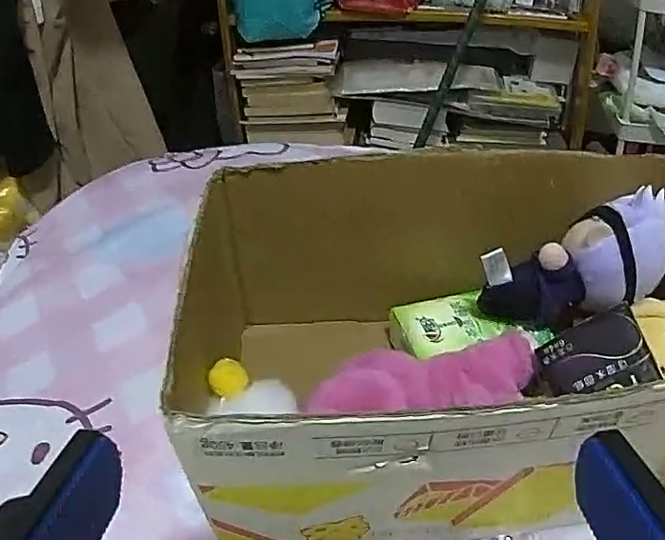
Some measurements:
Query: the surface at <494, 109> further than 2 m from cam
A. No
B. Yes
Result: A
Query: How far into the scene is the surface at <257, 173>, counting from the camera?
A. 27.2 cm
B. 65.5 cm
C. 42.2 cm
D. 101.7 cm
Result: A
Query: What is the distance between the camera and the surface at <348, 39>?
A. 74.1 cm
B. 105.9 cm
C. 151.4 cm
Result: B
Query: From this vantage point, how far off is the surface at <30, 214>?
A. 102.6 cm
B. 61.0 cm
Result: A
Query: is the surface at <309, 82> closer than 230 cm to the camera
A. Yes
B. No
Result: A
